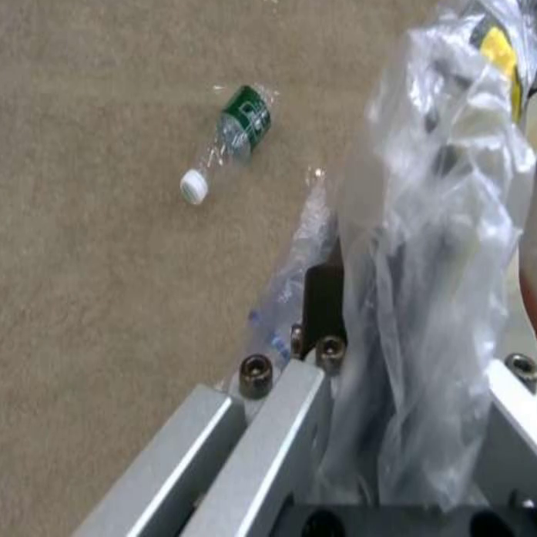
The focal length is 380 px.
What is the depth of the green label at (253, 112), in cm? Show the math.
Physical size ≈ 4.4 cm
Edge pixels: (239, 123), (265, 104)
Size in the image = √((265 − 239)² + (123 − 104)²) = 32 px
Depth = focal length × physical size ÷ size in the image = 380 × 4.4 ÷ 32 = 52.3 cm
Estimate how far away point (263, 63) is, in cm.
58.7
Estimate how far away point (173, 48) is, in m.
0.532
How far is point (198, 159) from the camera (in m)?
0.503
